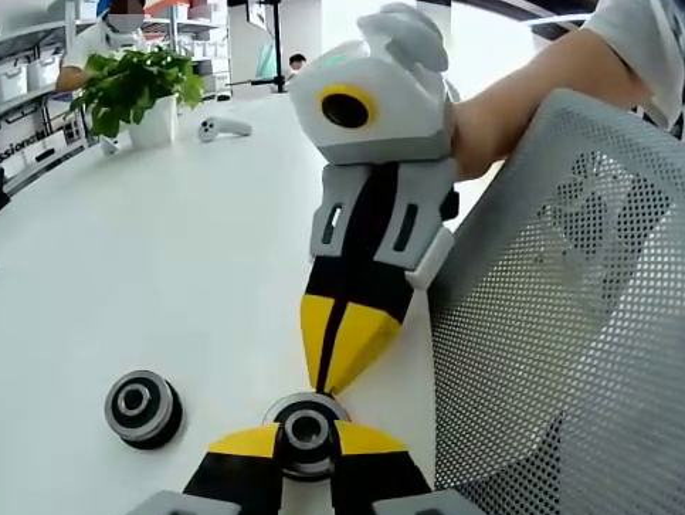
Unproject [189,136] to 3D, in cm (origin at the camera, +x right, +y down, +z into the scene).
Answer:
(-39.4, -33.1, 67.7)

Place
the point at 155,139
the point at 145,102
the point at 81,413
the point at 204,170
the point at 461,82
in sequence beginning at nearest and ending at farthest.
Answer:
the point at 81,413 < the point at 204,170 < the point at 145,102 < the point at 155,139 < the point at 461,82

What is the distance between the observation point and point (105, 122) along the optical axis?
513mm

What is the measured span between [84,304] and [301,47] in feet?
17.466

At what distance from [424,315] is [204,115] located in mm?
1150

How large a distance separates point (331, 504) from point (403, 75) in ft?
0.605

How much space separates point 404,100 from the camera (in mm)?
110

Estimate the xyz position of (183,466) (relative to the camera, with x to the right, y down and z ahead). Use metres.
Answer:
(-0.077, 0.101, 0.105)

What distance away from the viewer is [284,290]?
8.48 inches

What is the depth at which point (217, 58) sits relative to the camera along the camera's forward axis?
3.285 metres

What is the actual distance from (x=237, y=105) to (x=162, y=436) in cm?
137.2

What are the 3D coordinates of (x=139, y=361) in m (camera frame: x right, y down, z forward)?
(-0.130, 0.064, 0.152)

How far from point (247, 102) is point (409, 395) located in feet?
4.838

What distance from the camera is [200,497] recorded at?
5.4 cm

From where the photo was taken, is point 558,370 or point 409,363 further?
point 409,363

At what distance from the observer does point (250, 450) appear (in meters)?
0.080

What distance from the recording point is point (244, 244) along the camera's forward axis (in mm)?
261

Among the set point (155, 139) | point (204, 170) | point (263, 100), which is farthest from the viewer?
point (263, 100)

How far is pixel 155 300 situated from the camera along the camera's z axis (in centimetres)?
19.8

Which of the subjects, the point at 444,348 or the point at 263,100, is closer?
the point at 444,348

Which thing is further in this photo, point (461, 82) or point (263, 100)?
point (461, 82)

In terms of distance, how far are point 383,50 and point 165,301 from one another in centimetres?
21.4

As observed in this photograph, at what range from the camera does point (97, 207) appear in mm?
347
